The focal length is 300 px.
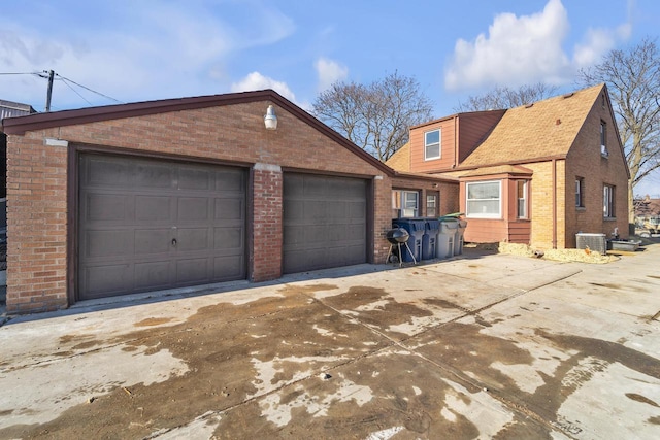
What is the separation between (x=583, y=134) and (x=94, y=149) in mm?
15743

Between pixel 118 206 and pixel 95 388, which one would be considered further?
pixel 118 206

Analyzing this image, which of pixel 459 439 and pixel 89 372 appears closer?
pixel 459 439

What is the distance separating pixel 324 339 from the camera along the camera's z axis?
11.2 feet

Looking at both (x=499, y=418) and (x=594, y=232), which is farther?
(x=594, y=232)

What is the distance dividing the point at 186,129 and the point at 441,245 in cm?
759

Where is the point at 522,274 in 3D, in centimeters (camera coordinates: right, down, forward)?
(455, 129, 700)

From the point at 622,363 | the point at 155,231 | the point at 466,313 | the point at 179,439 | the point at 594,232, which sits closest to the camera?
the point at 179,439

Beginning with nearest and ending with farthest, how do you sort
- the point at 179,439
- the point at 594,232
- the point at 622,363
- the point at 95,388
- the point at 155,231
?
the point at 179,439 < the point at 95,388 < the point at 622,363 < the point at 155,231 < the point at 594,232

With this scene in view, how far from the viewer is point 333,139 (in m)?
7.14

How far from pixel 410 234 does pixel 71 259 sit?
24.1 feet

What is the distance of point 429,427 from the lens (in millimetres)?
2053

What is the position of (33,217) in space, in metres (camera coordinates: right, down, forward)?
(-4.14, -0.03, 4.13)

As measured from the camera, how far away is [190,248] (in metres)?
5.51

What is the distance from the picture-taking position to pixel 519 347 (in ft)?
10.7

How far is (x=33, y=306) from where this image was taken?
4.14 meters

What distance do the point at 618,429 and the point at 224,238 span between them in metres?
5.71

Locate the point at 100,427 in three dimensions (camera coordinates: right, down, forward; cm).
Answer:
(-157, 141, 202)

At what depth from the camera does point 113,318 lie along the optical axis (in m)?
3.98

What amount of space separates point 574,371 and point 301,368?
2588mm

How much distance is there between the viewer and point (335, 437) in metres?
1.95

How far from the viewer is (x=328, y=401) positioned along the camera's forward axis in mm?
2295

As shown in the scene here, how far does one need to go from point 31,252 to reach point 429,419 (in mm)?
5359
